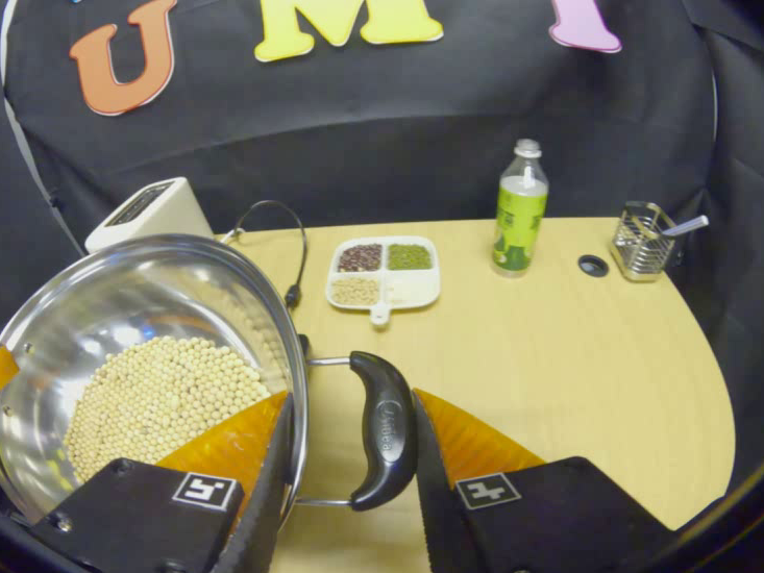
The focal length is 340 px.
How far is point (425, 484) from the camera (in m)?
0.073
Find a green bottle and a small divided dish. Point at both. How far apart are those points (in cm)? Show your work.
Green bottle: at (522, 194), depth: about 36.8 cm
Small divided dish: at (407, 285), depth: about 45.6 cm
Difference across the image: about 19.0 cm
Depth difference = 45.6 - 36.8 = 8.8 cm
Total distance = sqrt(difference across the image^2 + depth difference^2) = sqrt(19.0^2 + 8.8^2) = 20.9 cm
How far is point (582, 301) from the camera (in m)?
0.383
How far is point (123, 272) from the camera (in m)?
0.213
